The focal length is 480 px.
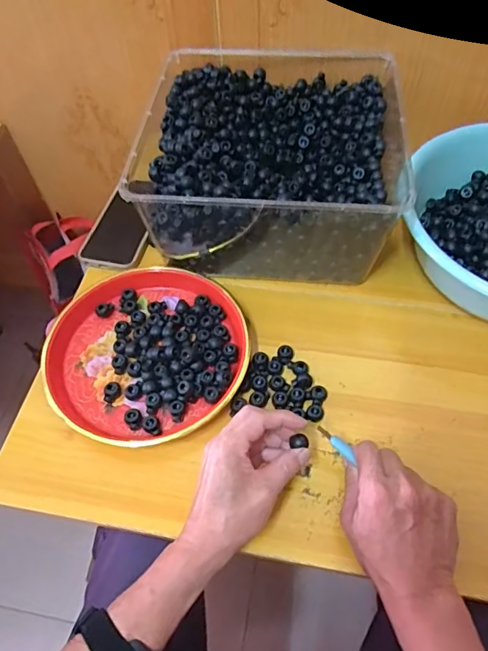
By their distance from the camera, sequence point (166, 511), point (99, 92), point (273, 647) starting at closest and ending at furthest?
point (166, 511)
point (99, 92)
point (273, 647)

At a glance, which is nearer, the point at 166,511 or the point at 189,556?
the point at 189,556

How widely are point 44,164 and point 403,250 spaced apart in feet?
2.075

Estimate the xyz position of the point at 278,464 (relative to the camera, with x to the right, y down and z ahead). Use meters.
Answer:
(0.030, 0.120, 0.413)

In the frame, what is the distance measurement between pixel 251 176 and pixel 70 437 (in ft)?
1.130

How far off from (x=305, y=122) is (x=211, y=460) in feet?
1.441

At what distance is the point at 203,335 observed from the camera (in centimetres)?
53.2

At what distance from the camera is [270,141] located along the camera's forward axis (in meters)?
0.596

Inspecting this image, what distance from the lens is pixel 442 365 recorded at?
511 mm

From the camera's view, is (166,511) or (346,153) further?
(346,153)

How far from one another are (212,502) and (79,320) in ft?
0.906

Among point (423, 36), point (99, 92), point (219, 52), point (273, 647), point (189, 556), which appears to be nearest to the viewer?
point (189, 556)

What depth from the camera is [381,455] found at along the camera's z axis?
427mm

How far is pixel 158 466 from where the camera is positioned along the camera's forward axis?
0.472 metres

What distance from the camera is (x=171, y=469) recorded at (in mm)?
468

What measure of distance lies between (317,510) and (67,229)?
2.345ft

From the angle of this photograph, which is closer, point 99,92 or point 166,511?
point 166,511

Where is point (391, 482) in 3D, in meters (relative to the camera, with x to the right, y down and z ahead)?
(0.122, 0.131, 0.396)

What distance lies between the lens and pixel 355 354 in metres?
0.532

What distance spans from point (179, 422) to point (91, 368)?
12.1cm

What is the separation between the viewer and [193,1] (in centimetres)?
56.5

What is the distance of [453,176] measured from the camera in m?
0.598

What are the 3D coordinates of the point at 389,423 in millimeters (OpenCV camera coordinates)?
(147, 99, 482)
